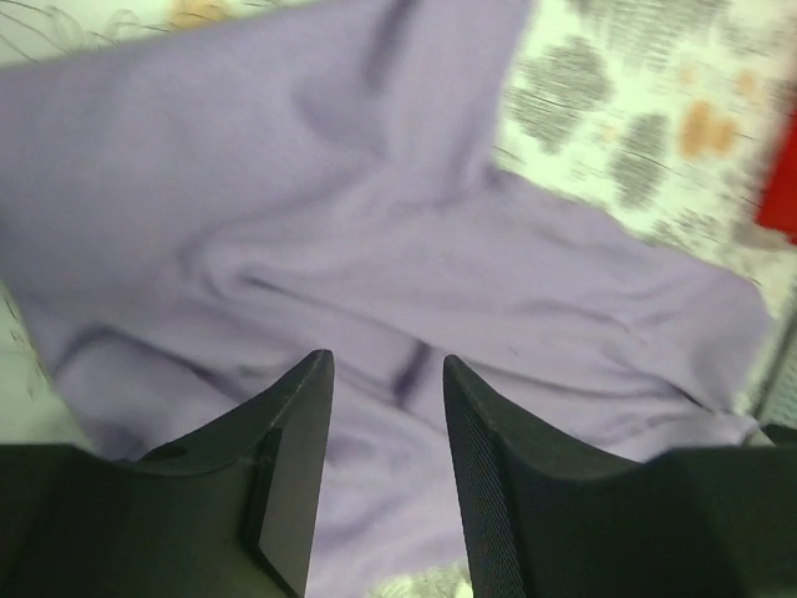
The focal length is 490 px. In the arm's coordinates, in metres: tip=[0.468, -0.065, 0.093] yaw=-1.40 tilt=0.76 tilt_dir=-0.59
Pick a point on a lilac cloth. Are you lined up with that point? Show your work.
Lilac cloth: pixel (233, 198)
Going straight down, the gripper lands at: (287, 292)
Offset right in the picture ≈ -0.019 m
Offset up in the picture ≈ 0.042 m
Picture right, in the arm's axes = (cos(yaw), sin(yaw)) = (cos(-1.40), sin(-1.40)) = (0.170, -0.985)
Picture up, in the arm's axes = (-sin(yaw), cos(yaw)) = (0.985, 0.170)
Move = offset right × picture right + offset up × picture up = -0.019 × (0.170, -0.985) + 0.042 × (0.985, 0.170) = (0.038, 0.026) m
New position = tip + move = (0.468, -0.065) + (0.038, 0.026) = (0.506, -0.039) m
Length of the move = √(0.038² + 0.026²) = 0.046 m
Lined up (within 0.02 m)? 0.046 ≥ 0.02, so no
